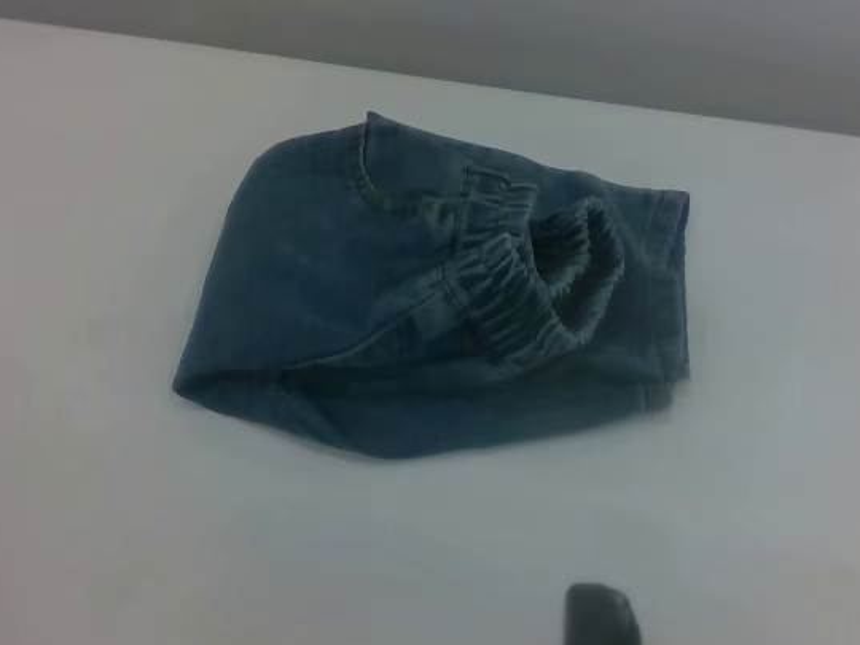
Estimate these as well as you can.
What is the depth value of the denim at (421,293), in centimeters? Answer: Close to 56.3 centimeters.
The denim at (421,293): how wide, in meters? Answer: Close to 0.304 meters.
